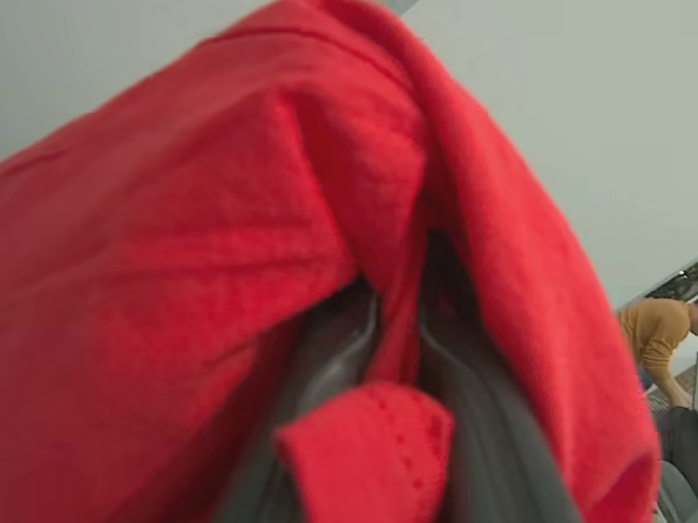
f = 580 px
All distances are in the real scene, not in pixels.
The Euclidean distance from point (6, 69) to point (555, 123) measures 23.8 in.
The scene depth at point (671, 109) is 30.8 in.
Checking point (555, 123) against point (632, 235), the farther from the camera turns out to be point (632, 235).
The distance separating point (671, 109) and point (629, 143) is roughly 2.8 in.
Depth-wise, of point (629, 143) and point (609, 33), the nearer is point (609, 33).
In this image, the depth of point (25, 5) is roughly 15.9 in.
